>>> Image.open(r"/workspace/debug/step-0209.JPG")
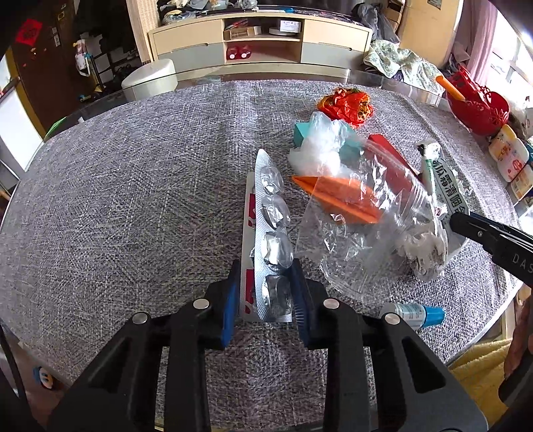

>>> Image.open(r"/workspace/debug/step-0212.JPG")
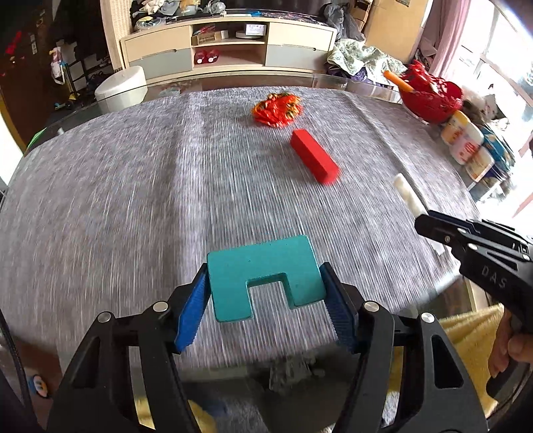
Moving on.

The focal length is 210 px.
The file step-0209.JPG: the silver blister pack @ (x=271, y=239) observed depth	0.116 meters
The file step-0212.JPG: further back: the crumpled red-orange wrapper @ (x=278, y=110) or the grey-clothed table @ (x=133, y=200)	the crumpled red-orange wrapper
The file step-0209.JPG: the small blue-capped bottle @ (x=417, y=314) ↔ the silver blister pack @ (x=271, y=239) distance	0.113 meters
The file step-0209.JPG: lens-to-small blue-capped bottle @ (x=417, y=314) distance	0.099 meters
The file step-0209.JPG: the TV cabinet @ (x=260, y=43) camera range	1.109 meters
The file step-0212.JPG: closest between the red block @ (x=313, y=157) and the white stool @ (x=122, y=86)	the red block
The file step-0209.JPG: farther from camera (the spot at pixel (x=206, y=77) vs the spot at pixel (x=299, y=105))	the spot at pixel (x=206, y=77)
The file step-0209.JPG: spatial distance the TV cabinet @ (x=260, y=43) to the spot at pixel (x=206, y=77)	1.273 meters
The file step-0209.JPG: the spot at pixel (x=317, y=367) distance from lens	0.095 meters
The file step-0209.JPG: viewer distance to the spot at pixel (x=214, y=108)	0.226 meters
